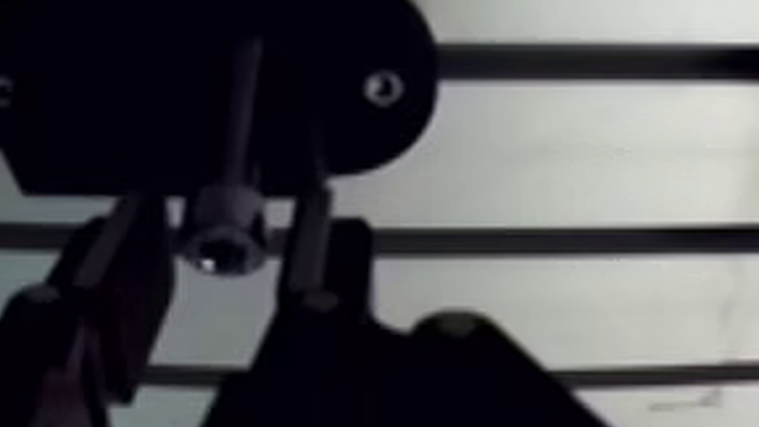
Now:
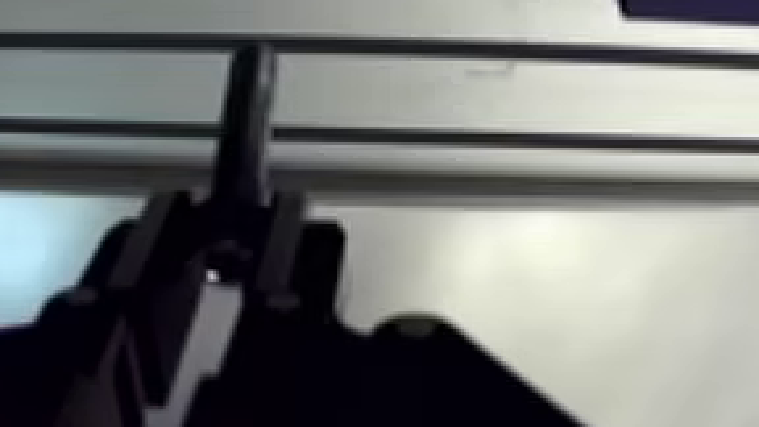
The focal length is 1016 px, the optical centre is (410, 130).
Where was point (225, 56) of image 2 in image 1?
hidden
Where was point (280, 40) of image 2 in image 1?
hidden
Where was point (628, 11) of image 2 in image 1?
out of view
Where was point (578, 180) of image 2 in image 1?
out of view
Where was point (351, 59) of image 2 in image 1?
hidden
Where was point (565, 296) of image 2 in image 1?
out of view
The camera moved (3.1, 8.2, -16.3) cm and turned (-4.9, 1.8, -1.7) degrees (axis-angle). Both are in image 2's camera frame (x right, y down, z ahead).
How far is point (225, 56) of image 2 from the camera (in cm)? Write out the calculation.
Same point in image 1: hidden, so can't triangulate
Depth by eye ≈ 43.9 cm
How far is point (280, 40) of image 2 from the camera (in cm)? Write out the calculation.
Same point in image 1: hidden, so can't triangulate
Depth by eye ≈ 44.0 cm
